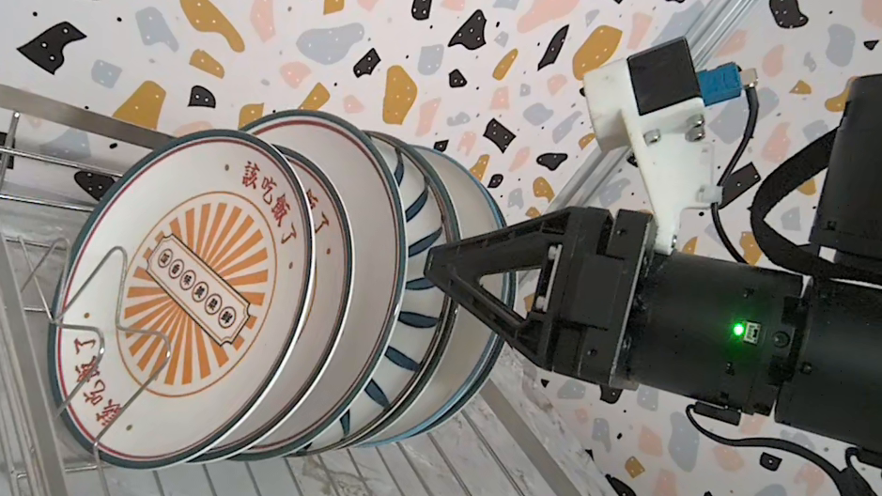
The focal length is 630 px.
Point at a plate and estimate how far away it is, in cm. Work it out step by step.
Pixel: (182, 298)
Edges: (130, 466), (234, 132)
Span in pixels = √((234 - 130)² + (466 - 132)²) = 350 px
Real span ≈ 17.9 cm
Distance from the camera = focal length · real span / span in pixels = 630 · 17.9 / 350 = 32.2 cm
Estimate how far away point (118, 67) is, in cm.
50.6
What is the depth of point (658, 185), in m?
0.284
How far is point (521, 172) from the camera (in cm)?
81.1
